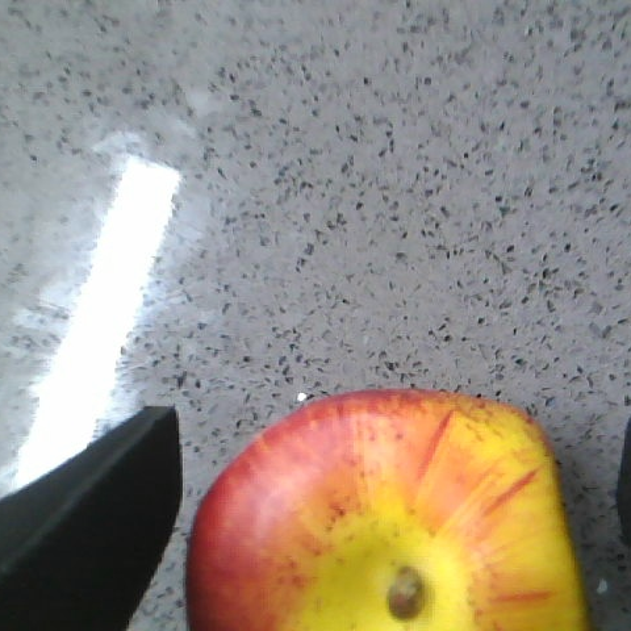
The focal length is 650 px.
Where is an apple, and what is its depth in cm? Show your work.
Pixel: (385, 509)
Edges: (199, 510), (563, 510)
Size in the image = 563 - 199 = 364 px
Actual size ≈ 5.7 cm
Depth = focal length * actual size / size in the image = 650 * 5.7 / 364 = 10.2 cm
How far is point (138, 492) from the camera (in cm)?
9.9
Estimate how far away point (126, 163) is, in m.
0.177
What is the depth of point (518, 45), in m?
0.185
